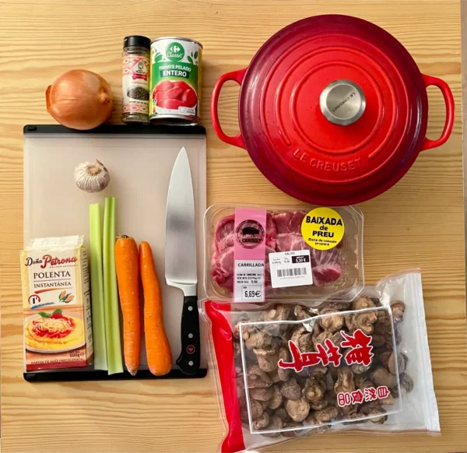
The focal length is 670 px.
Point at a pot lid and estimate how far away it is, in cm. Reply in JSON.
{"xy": [332, 110], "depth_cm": 85.8}
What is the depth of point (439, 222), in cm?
102.4
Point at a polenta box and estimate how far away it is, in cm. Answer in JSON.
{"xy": [56, 304], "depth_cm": 93.4}
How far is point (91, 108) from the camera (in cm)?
93.5
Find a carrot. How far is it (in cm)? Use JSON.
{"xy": [129, 300], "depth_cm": 97.6}
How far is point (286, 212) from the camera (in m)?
1.009
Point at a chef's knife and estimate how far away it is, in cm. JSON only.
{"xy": [184, 258], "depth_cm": 99.4}
